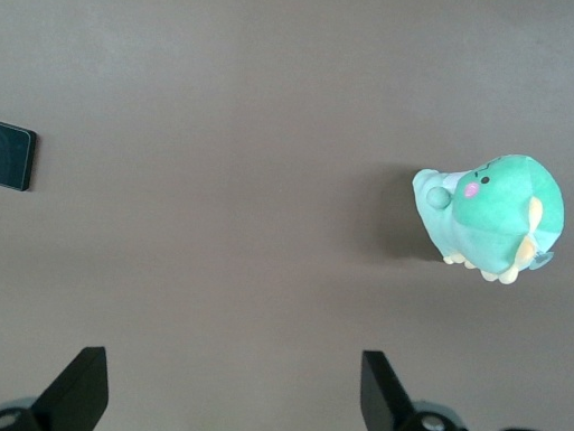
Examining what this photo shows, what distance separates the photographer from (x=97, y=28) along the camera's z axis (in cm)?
54.8

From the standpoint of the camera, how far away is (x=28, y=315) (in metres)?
0.630

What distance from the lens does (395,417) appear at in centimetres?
11.7

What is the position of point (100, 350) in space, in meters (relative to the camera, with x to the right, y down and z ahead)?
(-0.061, 0.044, 0.139)

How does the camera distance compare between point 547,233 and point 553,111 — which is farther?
point 553,111

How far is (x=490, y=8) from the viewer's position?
552mm

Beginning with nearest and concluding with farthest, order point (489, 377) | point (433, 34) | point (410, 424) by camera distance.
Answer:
point (410, 424) → point (433, 34) → point (489, 377)

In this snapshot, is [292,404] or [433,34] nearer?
[433,34]

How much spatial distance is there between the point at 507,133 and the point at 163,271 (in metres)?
0.509

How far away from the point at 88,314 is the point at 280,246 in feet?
0.992

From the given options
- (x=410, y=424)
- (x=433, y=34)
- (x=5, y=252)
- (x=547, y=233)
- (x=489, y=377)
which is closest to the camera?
(x=410, y=424)

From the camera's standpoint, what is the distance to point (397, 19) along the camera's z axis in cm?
55.3

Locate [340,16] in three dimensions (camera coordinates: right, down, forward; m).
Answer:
(0.069, -0.256, 0.551)

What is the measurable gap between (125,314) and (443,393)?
1.601ft

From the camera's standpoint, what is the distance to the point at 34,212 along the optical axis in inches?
23.55

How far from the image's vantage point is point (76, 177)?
58.9 cm

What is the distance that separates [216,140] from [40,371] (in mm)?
448

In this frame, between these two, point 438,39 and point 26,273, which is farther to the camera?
point 26,273

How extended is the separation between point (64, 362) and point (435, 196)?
585mm

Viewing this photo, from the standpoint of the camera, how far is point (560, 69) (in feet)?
1.868

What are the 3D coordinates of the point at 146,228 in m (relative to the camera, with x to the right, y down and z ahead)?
(-0.200, 0.019, 0.606)

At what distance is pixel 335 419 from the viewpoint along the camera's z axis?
67.2 centimetres

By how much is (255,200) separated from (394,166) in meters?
0.195
